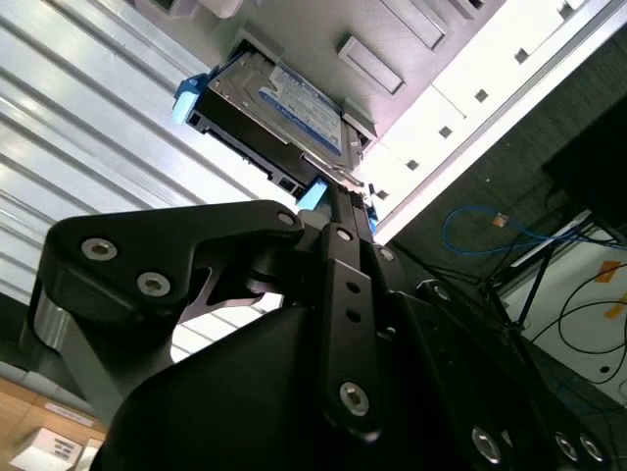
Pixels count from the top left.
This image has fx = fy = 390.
**Question:** depth of the surface at 618,284
Roughly is fine.
**Answer:** approximately 1.3 m

**Question:** I'd like to know the distance between the surface at 618,284 and the surface at 477,251. Roughly is fine.
**Answer:** approximately 0.5 m

**Question:** Estimate, in the real 3D scene, the distance from the surface at 542,114 to the surface at 527,244. Roughly is fine.
**Answer:** approximately 0.5 m

**Question:** How far would I have to move to get from the surface at 452,334 to the surface at 529,238 in a straight line? Roughly is fine.
**Answer:** approximately 1.4 m

**Question:** Which sits closer to the camera, the surface at 527,244 or the surface at 452,334, in this frame?
**Answer:** the surface at 452,334

**Question:** Please tell me the depth of the surface at 542,114 as seen from the camera. Roughly is fine.
**Answer:** approximately 1.1 m

